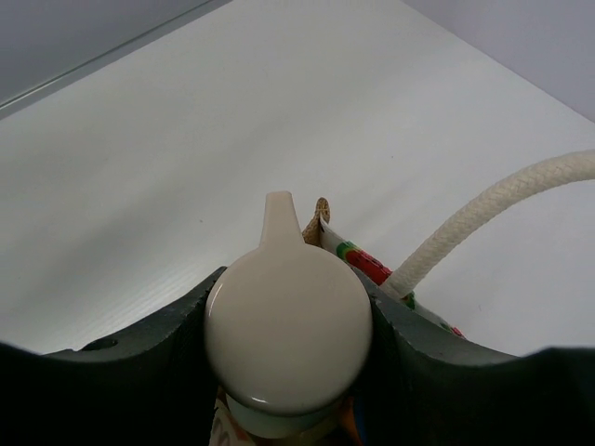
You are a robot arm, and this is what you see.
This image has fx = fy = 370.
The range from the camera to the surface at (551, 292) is 316 mm.
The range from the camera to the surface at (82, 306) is 320 mm.
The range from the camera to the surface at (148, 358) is 68 mm.
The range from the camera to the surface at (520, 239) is 339 mm.
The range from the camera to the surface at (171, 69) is 453 mm.
